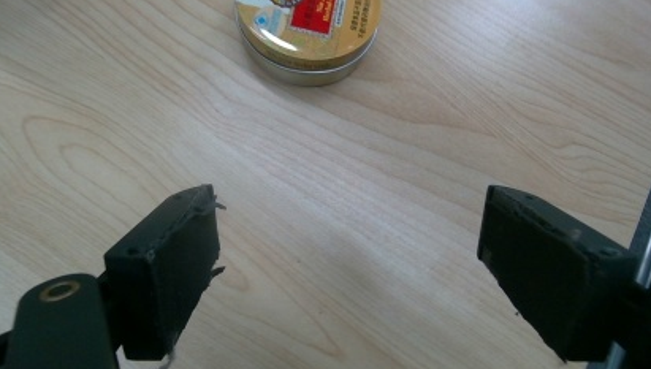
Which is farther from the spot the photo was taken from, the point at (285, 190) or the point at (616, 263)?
The point at (285, 190).
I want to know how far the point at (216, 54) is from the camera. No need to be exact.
17 centimetres.
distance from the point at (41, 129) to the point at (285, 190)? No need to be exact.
11 centimetres.
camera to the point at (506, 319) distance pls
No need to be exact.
16 centimetres.
